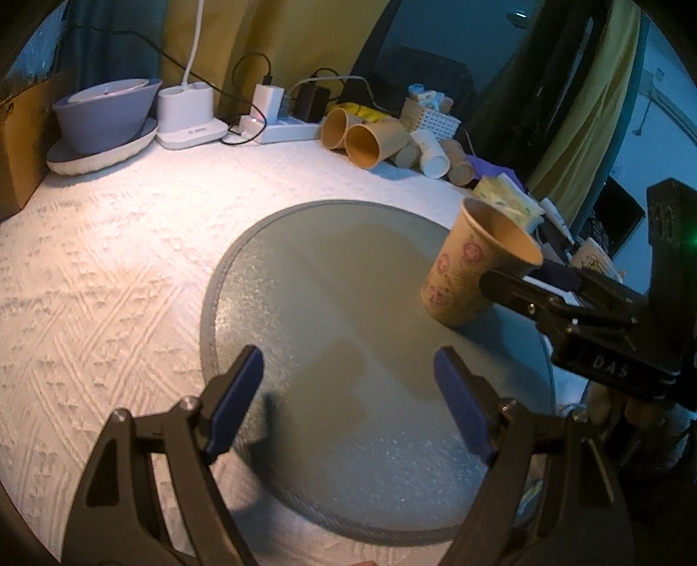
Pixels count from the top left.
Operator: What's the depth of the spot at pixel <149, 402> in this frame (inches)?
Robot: It's about 3.8in away.
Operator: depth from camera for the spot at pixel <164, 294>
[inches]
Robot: Maybe 5.4in.
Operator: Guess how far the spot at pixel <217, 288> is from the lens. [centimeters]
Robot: Maybe 15.5cm.
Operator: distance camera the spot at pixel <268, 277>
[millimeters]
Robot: The spot at pixel <268, 277> sits about 175mm away.
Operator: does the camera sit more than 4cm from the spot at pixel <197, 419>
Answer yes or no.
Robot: yes
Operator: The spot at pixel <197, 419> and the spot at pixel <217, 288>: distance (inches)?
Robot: Approximately 4.1in.
